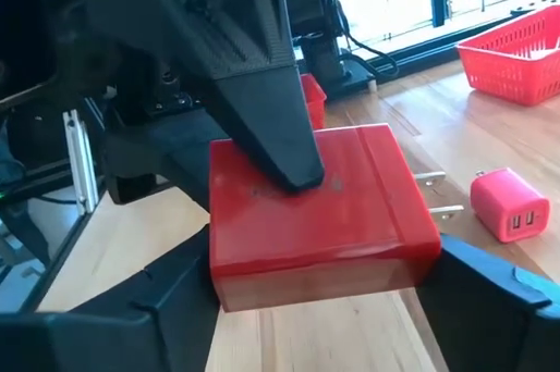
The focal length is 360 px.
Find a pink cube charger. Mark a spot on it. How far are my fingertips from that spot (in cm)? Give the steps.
Where the fingertips would meet: at (324, 235), depth ≈ 10.9 cm
Pink cube charger: at (509, 205), depth ≈ 22.8 cm
Ahead = object depth - fingertip depth = 22.8 - 10.9 = 11.9 cm
Right of the fingertips ≈ 13.2 cm
Down from the fingertips ≈ 0.1 cm
Total distance = sqrt(ahead^2 + right^2 + down^2) = sqrt(11.9^2 + 13.2^2 + 0.1^2) = 17.8 cm
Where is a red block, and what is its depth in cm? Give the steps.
Position in the image: (340, 240)
Edges: (211, 228), (422, 201)
Size in the image = sqrt((422 - 211)^2 + (228 - 201)^2) = 213 px
True size ≈ 5.5 cm
Depth = focal length * true size / size in the image = 360 * 5.5 / 213 = 9.3 cm
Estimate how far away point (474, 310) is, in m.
0.073
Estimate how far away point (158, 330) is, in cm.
6.0
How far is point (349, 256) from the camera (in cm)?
8.4
